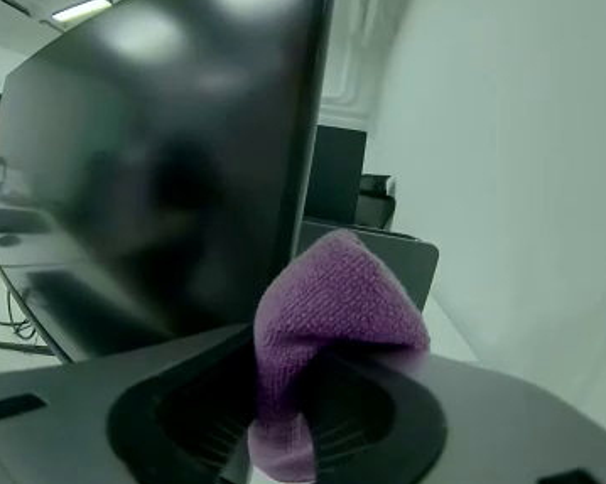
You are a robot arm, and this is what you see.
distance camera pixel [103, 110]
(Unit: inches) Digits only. 4.7
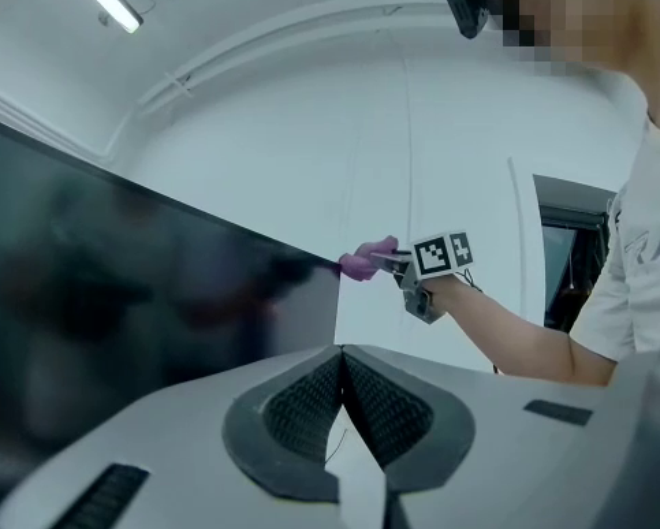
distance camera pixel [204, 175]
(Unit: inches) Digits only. 57.1
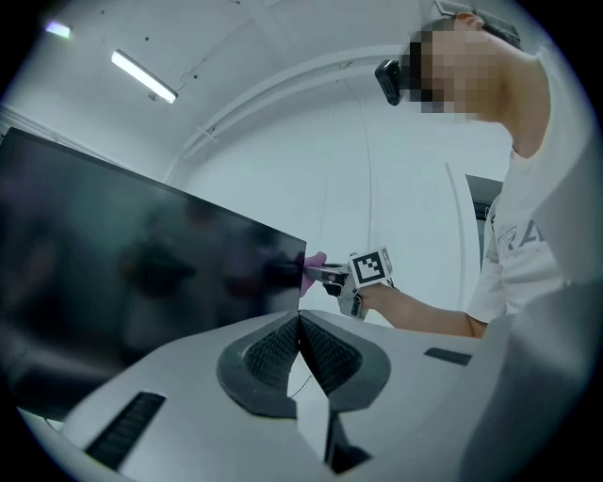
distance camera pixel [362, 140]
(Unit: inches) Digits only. 35.3
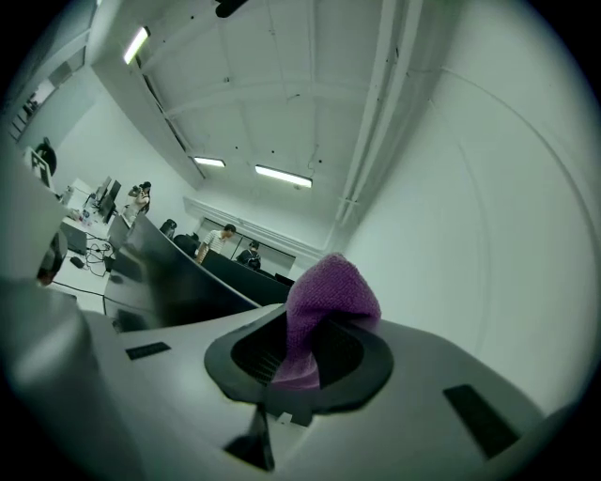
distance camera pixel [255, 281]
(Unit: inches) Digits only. 23.6
